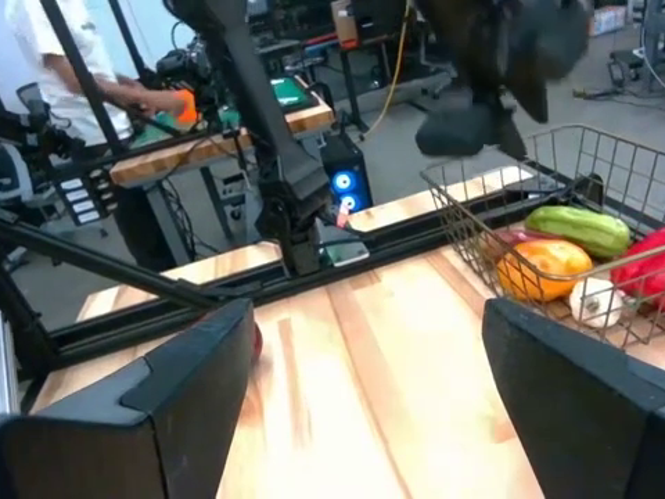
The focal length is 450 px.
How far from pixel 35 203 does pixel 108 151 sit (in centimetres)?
185.1

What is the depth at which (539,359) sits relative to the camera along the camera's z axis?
8.3 centimetres

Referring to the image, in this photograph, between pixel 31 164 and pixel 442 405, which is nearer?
pixel 442 405

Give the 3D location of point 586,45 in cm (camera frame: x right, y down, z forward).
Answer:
(19.1, -15.4, 33.3)

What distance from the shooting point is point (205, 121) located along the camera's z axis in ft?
5.505

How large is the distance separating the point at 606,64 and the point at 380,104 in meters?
2.028

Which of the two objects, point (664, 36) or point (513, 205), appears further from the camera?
point (664, 36)

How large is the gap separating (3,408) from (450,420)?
473 mm

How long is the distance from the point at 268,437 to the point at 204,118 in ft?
4.897

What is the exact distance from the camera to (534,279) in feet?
1.499

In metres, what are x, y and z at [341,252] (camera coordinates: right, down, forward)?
(0.012, 0.005, 0.619)

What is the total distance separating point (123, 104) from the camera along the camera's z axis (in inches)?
63.47

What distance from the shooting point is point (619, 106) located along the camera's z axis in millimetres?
3205

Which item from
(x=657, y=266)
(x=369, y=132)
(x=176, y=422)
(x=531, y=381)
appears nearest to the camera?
(x=176, y=422)

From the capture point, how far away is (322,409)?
0.428 meters

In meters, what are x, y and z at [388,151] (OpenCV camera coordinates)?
(0.422, -0.735, 3.394)

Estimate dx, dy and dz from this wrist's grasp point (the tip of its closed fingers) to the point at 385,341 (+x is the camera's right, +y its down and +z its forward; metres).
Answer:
(0.046, 0.081, 0.377)

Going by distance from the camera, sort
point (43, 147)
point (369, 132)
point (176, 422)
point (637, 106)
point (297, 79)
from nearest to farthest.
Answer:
point (176, 422) < point (43, 147) < point (297, 79) < point (637, 106) < point (369, 132)

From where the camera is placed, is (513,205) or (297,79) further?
(297,79)

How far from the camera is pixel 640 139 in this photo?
8.723 feet

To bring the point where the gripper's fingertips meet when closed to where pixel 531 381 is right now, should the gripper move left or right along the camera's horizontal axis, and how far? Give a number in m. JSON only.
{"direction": "right", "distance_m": 0.027}

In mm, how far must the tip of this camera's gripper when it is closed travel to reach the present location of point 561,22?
324

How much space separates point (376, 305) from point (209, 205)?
2.392 meters

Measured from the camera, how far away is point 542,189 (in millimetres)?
649

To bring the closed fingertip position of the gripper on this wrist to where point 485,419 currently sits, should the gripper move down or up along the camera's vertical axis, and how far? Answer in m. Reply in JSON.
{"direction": "down", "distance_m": 0.124}

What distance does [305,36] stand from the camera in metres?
3.750

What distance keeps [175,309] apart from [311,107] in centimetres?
119.9
